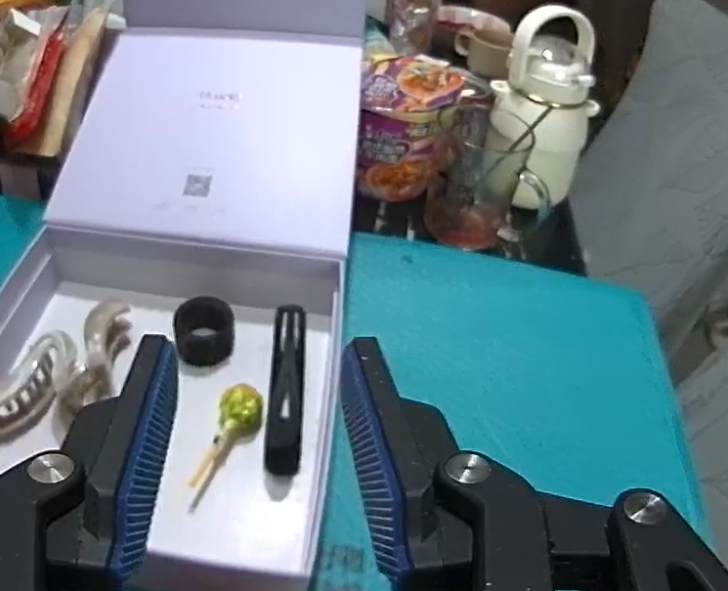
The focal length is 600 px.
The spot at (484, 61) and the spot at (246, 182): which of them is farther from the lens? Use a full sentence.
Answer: Between the spot at (484, 61) and the spot at (246, 182), the greater distance from the camera belongs to the spot at (484, 61).
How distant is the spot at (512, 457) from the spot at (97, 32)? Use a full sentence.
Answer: The spot at (97, 32) and the spot at (512, 457) sit about 19.0 in from each other.
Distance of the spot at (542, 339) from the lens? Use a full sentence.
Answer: From where the picture was taken, the spot at (542, 339) is about 17.4 in away.
